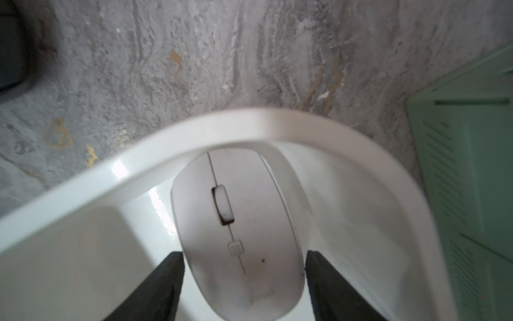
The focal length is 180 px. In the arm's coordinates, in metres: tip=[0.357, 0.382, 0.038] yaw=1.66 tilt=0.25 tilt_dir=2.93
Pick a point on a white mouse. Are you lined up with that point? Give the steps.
White mouse: pixel (234, 226)
Going straight down, the gripper lands at: (251, 232)
Gap right in the image ≈ -0.012 m
Gap up in the image ≈ 0.022 m
Image right, in the arm's axes = (cos(yaw), sin(yaw)) = (cos(1.66), sin(1.66)) = (-0.089, 0.996)
Image up, in the arm's axes = (-sin(yaw), cos(yaw)) = (-0.996, -0.089)
Move = gap right × image right + gap up × image up = -0.012 × (-0.089, 0.996) + 0.022 × (-0.996, -0.089) = (-0.021, -0.014) m
Goal = tip + move = (0.357, 0.382) + (-0.021, -0.014) = (0.336, 0.368) m
Distance to move = √((-0.021)² + (-0.014)²) = 0.025 m
Lined up (within 0.02 m)? 0.025 ≥ 0.02, so no
